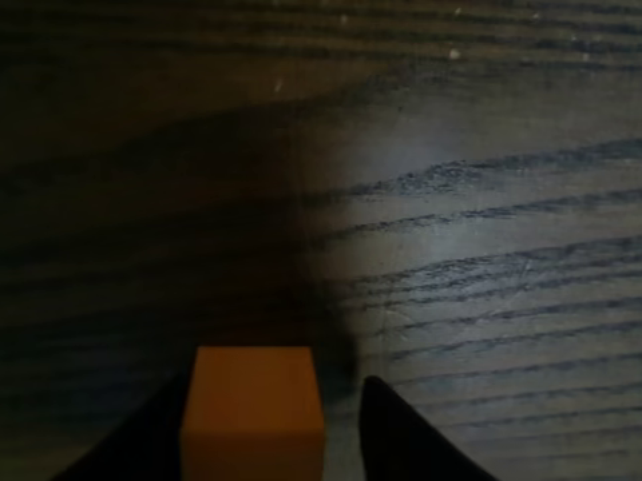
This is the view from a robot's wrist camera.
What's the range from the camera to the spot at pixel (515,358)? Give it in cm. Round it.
approx. 11 cm
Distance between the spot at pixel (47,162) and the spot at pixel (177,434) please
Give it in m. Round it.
approx. 0.06 m
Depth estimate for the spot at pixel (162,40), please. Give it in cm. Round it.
approx. 7 cm
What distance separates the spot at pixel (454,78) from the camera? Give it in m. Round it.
approx. 0.08 m
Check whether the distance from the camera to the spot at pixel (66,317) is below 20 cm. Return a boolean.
true
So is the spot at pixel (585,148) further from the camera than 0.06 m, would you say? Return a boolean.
true
